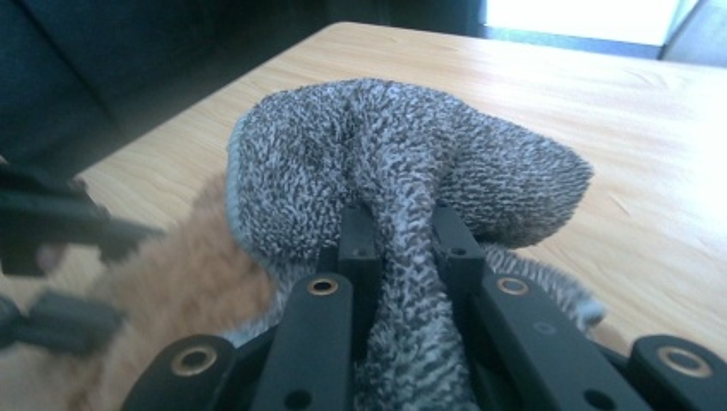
Query: From the camera, how far is the spot at x=487, y=86 (centimetres)? Digits only.
Result: 38.6
Query: From the camera, how far is the spot at x=443, y=315 (centimetres)? Digits only.
Result: 7.3
Query: From the camera, how far is the spot at x=532, y=112 (centimetres)? Digits only.
Result: 34.1
Query: From the camera, how far is the spot at x=496, y=389 (centimetres)? Digits only.
Result: 6.3
Query: From the camera, how far is the spot at x=35, y=50 (centimetres)? Digits only.
Result: 83.2
Query: From the camera, how far is the spot at x=288, y=235 (centimetres)? Digits only.
Result: 9.6
Query: Calculate the distance from the spot at x=443, y=315 to the spot at x=35, y=50. Give it in centimetres. Digits only.
Result: 112.9
